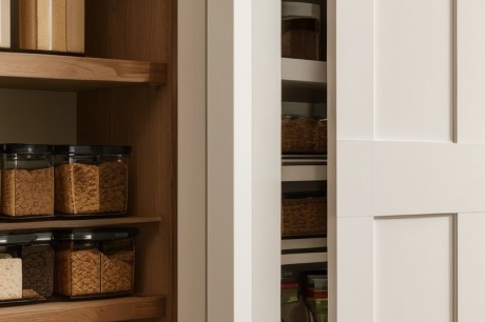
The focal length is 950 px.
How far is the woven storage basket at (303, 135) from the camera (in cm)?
174.6
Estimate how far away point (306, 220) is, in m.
1.69
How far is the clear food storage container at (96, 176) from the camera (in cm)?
157.6
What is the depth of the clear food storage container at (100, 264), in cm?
154.6
